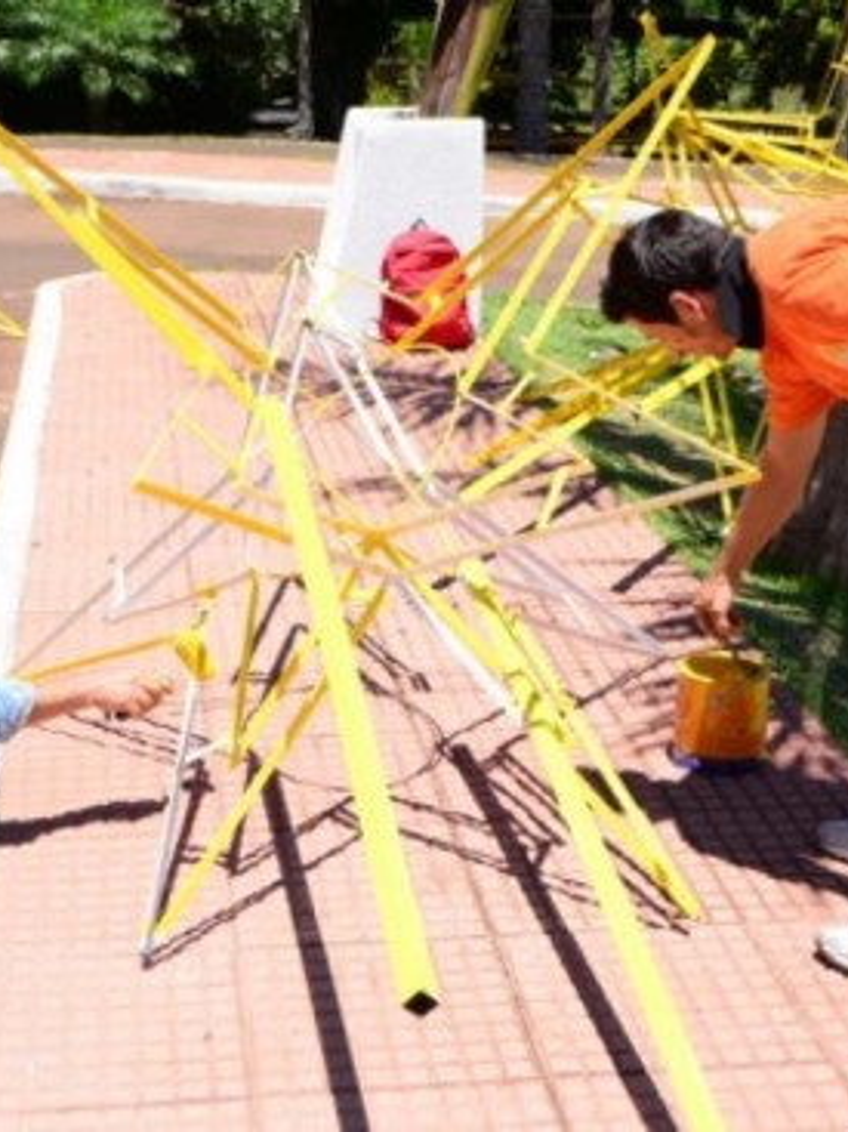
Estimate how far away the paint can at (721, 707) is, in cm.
401.2
